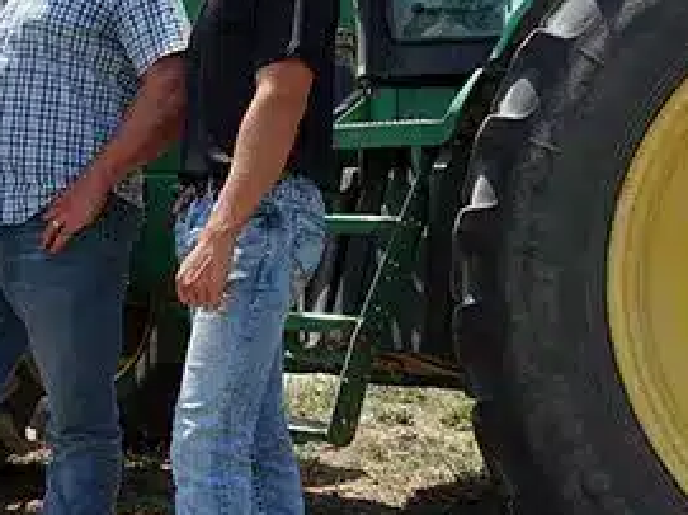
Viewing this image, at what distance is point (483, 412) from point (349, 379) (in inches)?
21.1

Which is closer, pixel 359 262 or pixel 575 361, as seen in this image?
pixel 575 361

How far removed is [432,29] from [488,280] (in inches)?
49.7

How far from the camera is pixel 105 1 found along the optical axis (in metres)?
3.03

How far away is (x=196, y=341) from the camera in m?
2.61

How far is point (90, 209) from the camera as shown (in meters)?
2.97

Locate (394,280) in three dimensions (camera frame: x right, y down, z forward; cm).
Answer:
(11, 5, 317)

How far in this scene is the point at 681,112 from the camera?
2724mm

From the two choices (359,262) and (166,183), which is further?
(166,183)

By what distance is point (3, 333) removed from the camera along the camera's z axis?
3305 mm

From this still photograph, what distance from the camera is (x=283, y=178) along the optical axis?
8.70ft

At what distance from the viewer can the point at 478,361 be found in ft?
8.97

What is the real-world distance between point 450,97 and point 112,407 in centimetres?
123

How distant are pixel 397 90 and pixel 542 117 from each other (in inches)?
46.8

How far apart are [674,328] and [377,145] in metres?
1.07

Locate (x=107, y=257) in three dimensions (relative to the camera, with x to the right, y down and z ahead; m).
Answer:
(-0.51, 0.00, 3.13)

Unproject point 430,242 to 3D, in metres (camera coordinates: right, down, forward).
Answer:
(0.19, -0.03, 3.18)

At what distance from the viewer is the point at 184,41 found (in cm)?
300

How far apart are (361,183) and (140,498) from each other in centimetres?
168

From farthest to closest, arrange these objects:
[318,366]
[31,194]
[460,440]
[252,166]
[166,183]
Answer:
[460,440] > [166,183] > [318,366] > [31,194] > [252,166]

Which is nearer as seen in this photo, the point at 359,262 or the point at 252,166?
the point at 252,166

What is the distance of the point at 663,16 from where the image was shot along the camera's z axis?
8.83 ft

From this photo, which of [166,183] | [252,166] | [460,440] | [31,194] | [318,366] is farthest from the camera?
[460,440]
